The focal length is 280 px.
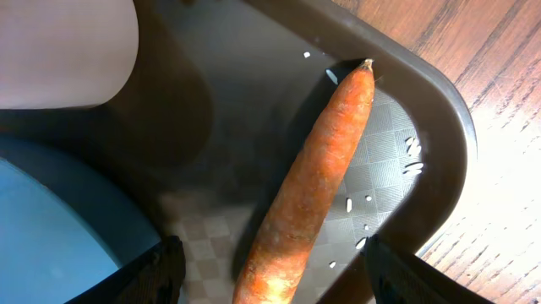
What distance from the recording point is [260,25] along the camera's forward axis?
0.373ft

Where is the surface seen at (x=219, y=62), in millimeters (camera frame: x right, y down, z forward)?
(-23, -40, 121)

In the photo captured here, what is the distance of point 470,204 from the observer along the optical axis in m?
0.123

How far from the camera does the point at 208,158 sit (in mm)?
134

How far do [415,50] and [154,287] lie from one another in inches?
4.88

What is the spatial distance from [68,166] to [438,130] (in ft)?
0.518

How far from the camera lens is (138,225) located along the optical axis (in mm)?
130

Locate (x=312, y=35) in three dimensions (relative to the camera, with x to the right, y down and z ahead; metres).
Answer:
(0.016, -0.047, 0.110)

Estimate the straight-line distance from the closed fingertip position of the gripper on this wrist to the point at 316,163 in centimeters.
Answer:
3.7

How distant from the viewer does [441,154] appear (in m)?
0.112

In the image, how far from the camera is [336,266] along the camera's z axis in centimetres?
13.9

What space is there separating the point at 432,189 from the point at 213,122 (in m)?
0.101

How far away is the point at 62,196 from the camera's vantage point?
0.102 meters

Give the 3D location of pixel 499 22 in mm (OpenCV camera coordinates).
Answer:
(86, -49, 103)

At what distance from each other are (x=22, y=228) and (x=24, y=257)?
0.069 feet

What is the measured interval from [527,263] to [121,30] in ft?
0.678

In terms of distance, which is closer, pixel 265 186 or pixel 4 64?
pixel 4 64

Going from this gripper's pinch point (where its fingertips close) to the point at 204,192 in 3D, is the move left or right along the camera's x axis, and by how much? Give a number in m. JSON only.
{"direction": "left", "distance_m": 0.033}

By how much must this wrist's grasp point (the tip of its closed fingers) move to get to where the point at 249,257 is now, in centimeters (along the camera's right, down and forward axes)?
(-0.9, 1.4, 2.9)

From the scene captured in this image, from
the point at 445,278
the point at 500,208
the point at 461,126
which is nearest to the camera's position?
the point at 445,278

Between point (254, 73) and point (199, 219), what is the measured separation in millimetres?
80

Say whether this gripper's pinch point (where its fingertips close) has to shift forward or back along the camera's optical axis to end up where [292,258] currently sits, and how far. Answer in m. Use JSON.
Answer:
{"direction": "forward", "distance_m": 0.018}

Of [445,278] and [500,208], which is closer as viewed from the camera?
[445,278]

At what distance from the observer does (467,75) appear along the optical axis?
0.358 feet

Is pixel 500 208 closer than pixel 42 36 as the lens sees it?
No

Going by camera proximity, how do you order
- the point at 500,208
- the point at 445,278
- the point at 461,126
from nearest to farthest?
the point at 445,278, the point at 461,126, the point at 500,208

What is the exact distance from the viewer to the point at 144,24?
0.121m
